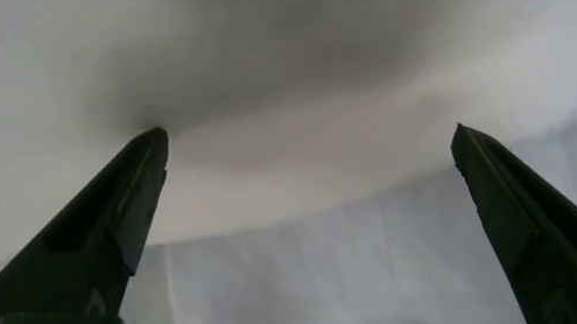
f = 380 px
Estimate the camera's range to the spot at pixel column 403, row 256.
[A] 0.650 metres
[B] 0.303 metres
A
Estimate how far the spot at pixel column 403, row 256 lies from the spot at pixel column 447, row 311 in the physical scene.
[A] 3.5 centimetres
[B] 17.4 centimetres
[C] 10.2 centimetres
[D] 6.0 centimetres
C
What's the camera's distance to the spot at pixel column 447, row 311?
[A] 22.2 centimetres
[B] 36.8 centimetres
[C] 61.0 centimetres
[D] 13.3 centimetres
C
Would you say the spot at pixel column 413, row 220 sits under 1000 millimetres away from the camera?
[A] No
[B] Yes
B
